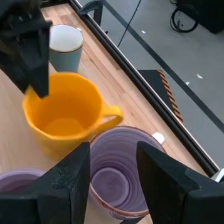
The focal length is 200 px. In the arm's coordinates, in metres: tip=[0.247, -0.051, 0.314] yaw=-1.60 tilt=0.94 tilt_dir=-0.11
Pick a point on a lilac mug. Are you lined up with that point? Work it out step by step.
Lilac mug: at (113, 171)
Going straight down, the gripper lands at: (88, 206)
Error right in the picture ≈ 0.028 m
Error up in the picture ≈ 0.035 m
Picture right, in the arm's axes = (cos(yaw), sin(yaw)) = (cos(-1.60), sin(-1.60)) = (-0.029, -1.000)
Picture up, in the arm's axes = (-sin(yaw), cos(yaw)) = (1.000, -0.029)
Move = error right × picture right + error up × picture up = 0.028 × (-0.029, -1.000) + 0.035 × (1.000, -0.029) = (0.034, -0.029) m
New position = tip + move = (0.247, -0.051) + (0.034, -0.029) = (0.281, -0.080) m
Distance to move = √(0.034² + (-0.029)²) = 0.045 m
Lined up (within 0.02 m)? 0.045 ≥ 0.02, so no
